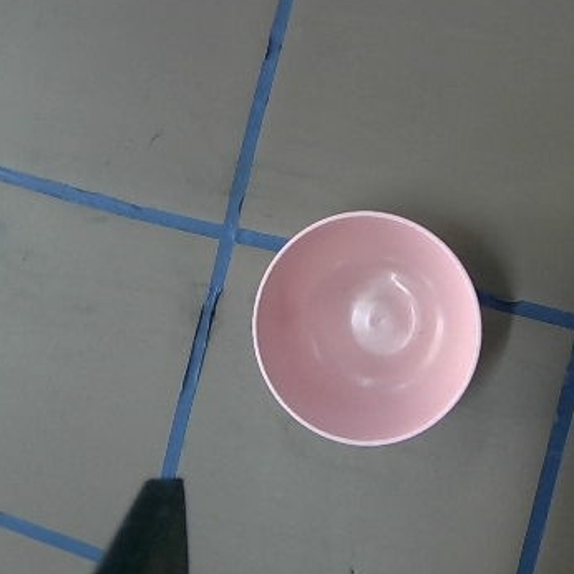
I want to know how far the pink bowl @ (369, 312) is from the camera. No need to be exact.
around 49 cm

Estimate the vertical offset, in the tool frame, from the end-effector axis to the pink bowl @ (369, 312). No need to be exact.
4 cm down

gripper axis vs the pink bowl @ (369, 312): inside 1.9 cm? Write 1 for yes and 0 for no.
0

